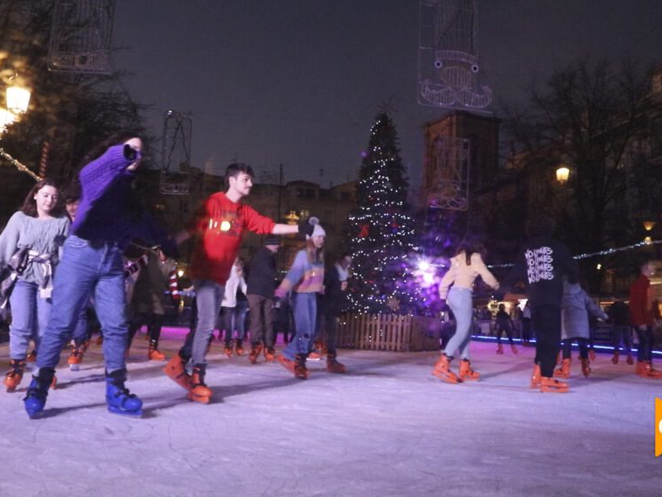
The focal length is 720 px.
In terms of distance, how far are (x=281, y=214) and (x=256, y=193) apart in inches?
111

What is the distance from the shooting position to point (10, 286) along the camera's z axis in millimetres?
5971

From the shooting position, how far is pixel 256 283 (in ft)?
34.4

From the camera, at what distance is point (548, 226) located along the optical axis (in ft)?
25.2

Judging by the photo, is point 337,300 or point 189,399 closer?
point 189,399

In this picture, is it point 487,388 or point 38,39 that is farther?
point 38,39

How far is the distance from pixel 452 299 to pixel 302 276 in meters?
1.77

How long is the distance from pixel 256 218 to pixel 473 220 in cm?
3568

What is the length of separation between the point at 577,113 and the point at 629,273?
24.2ft

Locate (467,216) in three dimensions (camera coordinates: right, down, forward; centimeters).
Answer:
(675, -158, 3585)

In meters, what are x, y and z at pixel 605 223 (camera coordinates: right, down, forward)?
(11.63, -1.06, 30.74)

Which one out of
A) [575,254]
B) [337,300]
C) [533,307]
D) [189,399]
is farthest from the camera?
[575,254]

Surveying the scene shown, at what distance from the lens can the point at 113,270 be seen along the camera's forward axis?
466 cm

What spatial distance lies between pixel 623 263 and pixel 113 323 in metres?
29.5

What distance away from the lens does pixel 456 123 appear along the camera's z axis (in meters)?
54.5

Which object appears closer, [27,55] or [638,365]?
[638,365]

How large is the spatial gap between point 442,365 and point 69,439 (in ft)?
17.0

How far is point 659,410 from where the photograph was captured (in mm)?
4796

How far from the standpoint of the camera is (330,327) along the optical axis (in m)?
9.21

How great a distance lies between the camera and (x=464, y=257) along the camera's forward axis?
8.29 metres

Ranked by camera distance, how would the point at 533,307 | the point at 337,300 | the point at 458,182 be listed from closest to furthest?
the point at 533,307 < the point at 337,300 < the point at 458,182

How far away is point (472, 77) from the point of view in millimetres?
11893

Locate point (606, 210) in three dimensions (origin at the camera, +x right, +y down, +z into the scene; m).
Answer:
(11.78, -1.63, 31.04)
